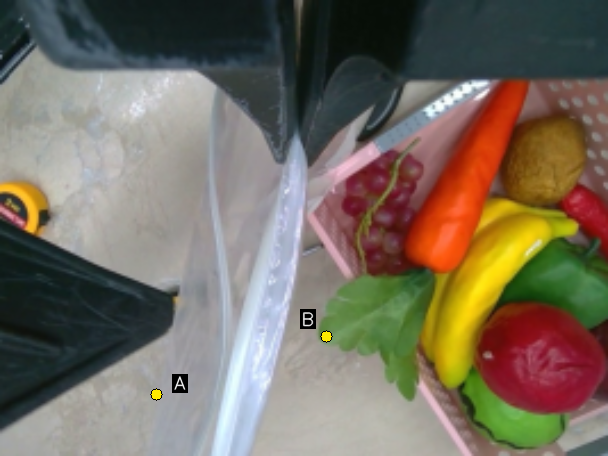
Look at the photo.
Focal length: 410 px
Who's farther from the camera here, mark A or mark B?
Mark A.

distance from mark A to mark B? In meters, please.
0.244 metres.

